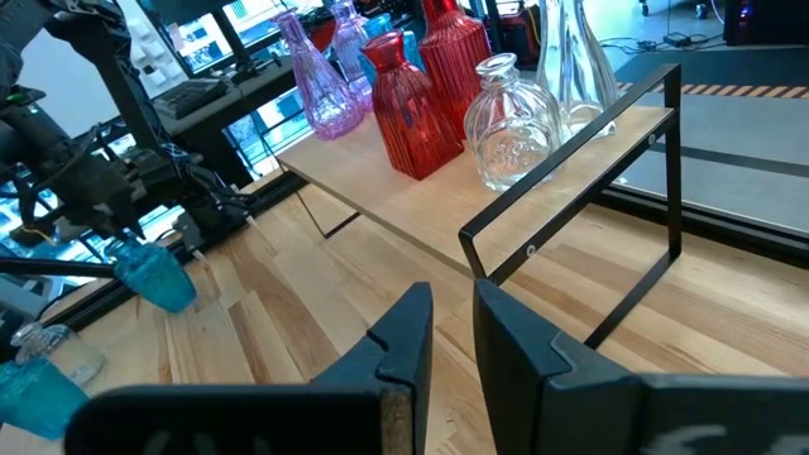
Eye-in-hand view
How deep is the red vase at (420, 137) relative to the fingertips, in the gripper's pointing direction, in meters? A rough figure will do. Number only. 0.25
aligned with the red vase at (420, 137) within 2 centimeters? Yes
